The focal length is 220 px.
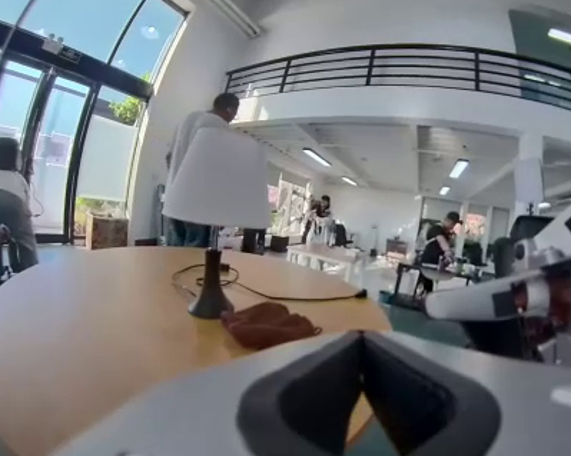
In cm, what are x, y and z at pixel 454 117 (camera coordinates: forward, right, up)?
(170.1, 175.9, 125.1)

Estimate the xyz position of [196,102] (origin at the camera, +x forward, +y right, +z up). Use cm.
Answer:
(357.9, -167.0, 217.5)

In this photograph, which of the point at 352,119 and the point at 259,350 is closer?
the point at 259,350

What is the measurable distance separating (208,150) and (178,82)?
4044mm

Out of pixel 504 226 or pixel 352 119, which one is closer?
pixel 352 119

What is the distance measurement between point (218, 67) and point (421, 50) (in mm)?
3536

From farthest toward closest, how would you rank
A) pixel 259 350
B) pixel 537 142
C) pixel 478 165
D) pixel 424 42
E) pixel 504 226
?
pixel 504 226 > pixel 478 165 > pixel 424 42 > pixel 537 142 > pixel 259 350

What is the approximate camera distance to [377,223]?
5.009 m

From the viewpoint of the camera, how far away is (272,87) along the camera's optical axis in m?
3.309

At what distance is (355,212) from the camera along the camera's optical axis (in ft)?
17.475

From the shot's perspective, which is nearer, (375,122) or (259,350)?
(259,350)

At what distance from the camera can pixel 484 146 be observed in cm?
211.5

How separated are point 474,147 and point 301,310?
3529 mm

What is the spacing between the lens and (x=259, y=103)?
3.267 m

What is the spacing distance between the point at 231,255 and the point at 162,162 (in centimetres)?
327.4

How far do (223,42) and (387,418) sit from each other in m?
5.217

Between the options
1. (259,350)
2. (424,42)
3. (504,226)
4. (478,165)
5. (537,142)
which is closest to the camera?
(259,350)

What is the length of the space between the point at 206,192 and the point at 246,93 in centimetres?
408.4

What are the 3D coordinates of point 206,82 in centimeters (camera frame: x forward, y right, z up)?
(359.6, -157.2, 260.7)

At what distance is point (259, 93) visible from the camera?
11.448 ft

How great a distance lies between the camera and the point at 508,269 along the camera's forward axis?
737mm

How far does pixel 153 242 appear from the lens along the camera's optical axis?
343.6 cm

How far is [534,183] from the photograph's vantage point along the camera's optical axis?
3.055 ft
